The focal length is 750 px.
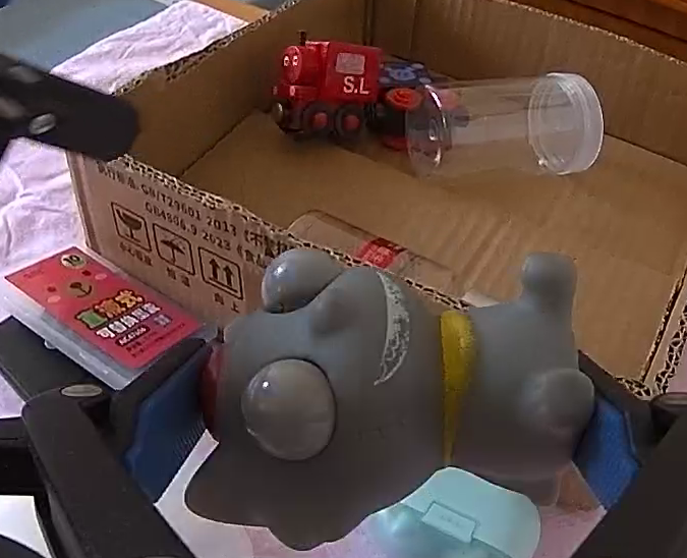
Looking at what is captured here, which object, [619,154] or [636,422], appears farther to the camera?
[619,154]

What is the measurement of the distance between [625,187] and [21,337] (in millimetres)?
310

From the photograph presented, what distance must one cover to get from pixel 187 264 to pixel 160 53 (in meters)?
0.249

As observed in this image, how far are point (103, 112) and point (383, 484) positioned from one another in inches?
4.94

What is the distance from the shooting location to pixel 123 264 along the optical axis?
327 mm

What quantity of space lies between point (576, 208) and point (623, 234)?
0.095 ft

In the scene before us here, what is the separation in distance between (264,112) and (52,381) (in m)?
0.200

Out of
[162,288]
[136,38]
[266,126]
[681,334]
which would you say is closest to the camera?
[681,334]

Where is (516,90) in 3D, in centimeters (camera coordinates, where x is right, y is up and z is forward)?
(8.5, 9.2, 35.9)

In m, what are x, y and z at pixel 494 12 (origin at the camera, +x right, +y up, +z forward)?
(0.089, 0.156, 0.422)

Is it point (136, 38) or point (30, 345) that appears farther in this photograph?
point (136, 38)

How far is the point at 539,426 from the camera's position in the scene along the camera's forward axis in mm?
106

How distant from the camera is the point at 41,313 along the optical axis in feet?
0.961

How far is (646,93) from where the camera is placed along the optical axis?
399mm

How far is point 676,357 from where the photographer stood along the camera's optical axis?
22.6cm

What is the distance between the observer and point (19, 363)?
0.290 metres

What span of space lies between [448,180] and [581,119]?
75mm

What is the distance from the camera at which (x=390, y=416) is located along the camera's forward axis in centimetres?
11.1

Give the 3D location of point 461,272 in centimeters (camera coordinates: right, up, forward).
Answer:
(5.2, 0.3, 33.3)

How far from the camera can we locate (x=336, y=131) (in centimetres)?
39.5

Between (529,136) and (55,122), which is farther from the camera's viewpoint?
(529,136)

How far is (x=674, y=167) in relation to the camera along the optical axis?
1.340 ft

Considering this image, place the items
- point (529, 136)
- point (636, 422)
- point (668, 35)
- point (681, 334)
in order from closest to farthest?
1. point (636, 422)
2. point (681, 334)
3. point (529, 136)
4. point (668, 35)
